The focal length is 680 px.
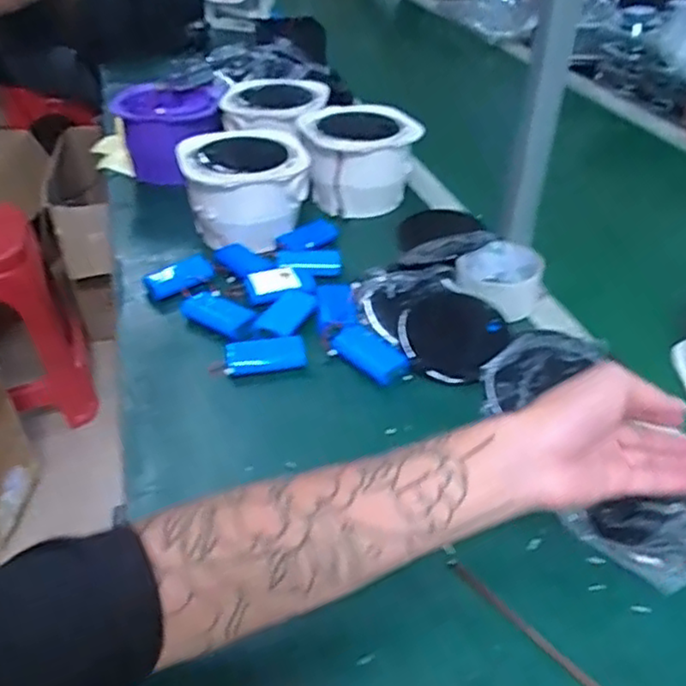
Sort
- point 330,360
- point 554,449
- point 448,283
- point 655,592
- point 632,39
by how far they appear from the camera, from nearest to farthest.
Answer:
point 554,449 < point 655,592 < point 330,360 < point 448,283 < point 632,39

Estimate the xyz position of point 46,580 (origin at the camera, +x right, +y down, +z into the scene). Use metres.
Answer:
(-0.134, 0.108, 0.310)

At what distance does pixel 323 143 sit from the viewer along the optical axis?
2.688 ft

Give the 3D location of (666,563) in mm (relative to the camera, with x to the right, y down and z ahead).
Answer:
(216, 147, 454)

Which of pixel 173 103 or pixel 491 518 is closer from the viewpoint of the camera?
pixel 491 518

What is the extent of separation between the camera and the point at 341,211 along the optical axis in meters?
0.874

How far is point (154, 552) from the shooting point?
337 millimetres

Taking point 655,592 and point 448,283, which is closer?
point 655,592

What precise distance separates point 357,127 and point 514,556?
62.6cm

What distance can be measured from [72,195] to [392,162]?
56.62 inches

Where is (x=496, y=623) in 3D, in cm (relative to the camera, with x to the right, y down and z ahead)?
(9.6, 17.6, 42.8)

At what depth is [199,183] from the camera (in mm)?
734

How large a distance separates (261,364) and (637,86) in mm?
1052

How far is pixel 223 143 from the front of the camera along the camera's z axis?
80.7cm

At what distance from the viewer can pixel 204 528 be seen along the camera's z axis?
345 millimetres

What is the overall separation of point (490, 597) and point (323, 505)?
0.156m

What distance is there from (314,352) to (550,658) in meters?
0.320

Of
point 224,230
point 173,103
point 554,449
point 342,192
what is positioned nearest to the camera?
point 554,449

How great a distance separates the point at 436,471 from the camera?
37.4 cm

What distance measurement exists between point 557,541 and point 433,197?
1.803ft

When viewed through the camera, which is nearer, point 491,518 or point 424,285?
point 491,518

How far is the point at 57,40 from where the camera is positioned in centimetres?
219.7

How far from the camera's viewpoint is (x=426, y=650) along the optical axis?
16.18 inches
